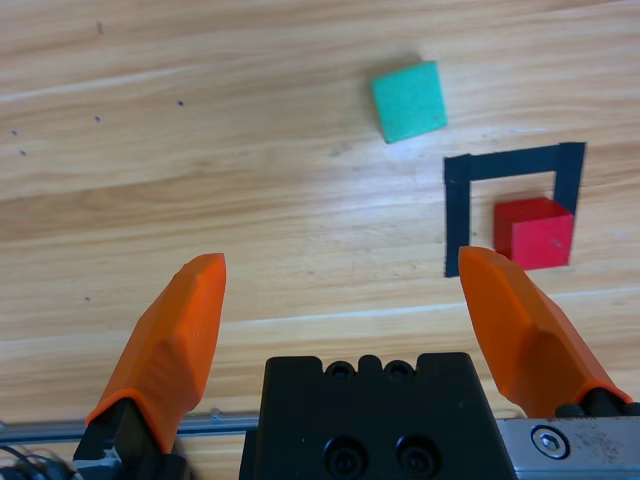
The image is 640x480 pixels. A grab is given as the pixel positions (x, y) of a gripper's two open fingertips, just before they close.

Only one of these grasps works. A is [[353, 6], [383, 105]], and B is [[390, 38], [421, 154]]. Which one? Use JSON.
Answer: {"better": "B", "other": "finger_hits_object"}

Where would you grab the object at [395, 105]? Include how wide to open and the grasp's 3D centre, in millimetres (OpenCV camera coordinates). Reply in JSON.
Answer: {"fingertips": [[358, 114], [448, 85]], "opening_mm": 63, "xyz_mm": [58, -98, 270]}

